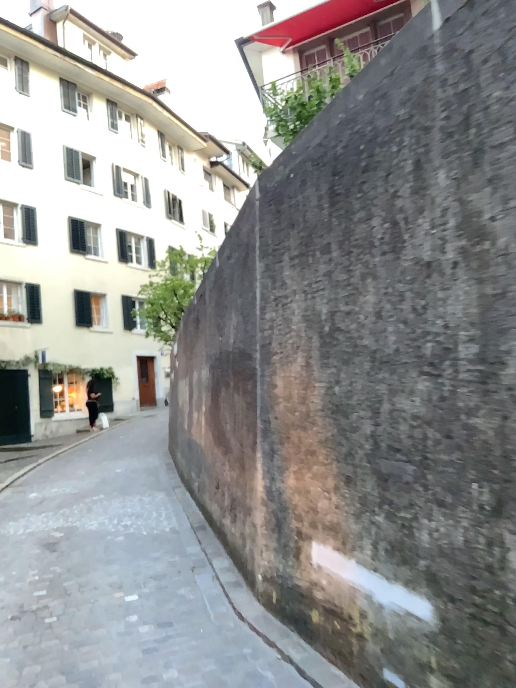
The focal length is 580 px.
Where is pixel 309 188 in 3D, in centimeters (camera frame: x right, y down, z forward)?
(30, -85, 330)

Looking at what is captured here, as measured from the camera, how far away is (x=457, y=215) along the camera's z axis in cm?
219

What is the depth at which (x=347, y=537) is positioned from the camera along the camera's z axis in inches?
107

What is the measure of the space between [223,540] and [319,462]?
7.06 feet

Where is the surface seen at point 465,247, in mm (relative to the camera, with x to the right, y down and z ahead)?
(772, -331, 2145)

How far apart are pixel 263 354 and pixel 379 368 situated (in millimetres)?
1250

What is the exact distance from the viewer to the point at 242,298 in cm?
447

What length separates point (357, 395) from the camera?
2.74 m

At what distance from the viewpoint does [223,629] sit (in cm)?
331

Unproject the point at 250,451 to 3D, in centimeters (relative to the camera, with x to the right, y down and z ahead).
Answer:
(-5, 78, 392)

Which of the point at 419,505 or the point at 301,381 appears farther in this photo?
the point at 301,381

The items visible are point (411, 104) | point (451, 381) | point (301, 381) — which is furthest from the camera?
point (301, 381)

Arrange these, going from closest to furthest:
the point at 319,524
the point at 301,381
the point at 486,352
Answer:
the point at 486,352 < the point at 319,524 < the point at 301,381

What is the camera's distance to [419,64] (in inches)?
97.4

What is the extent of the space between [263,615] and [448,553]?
5.42 feet

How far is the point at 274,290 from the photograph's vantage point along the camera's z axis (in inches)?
145

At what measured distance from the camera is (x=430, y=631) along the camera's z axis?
2172 mm

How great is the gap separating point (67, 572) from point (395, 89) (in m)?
4.13

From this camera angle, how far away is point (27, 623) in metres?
3.61

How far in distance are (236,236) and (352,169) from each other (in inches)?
84.3

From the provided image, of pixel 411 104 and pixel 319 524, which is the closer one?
pixel 411 104

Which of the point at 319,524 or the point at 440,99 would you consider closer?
the point at 440,99

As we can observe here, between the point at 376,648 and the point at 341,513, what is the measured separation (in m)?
0.58
